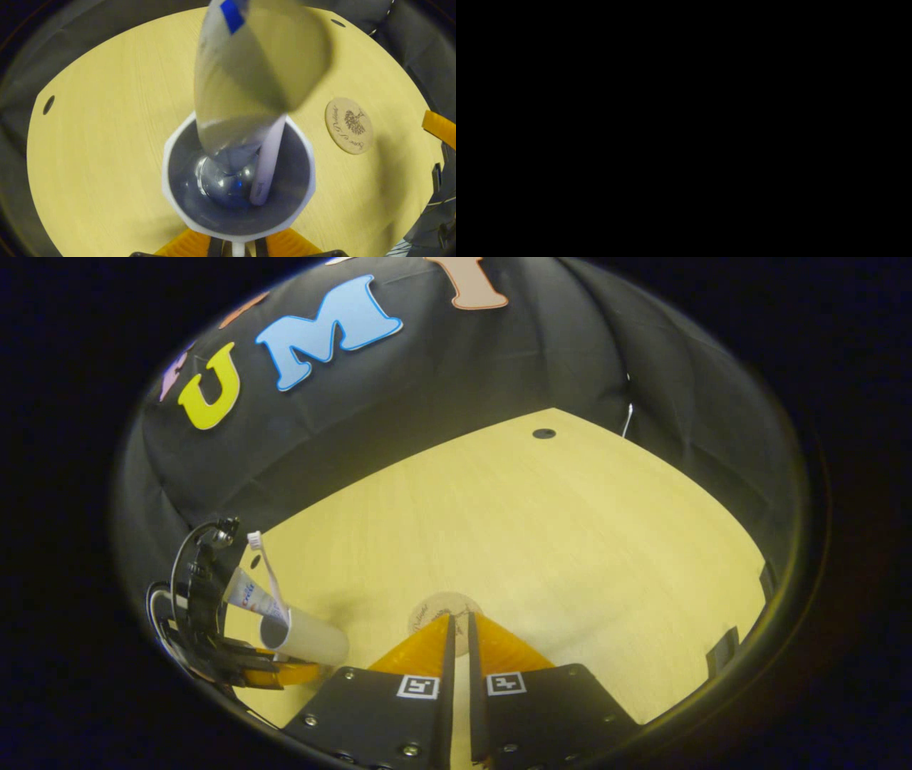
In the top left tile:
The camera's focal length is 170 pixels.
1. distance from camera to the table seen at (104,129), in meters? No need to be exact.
0.20m
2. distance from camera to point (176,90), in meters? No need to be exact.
0.23m
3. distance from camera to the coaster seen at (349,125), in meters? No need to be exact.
0.20m
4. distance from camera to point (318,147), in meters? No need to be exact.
0.20m
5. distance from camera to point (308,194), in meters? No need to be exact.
0.08m
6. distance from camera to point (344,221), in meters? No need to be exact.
0.15m
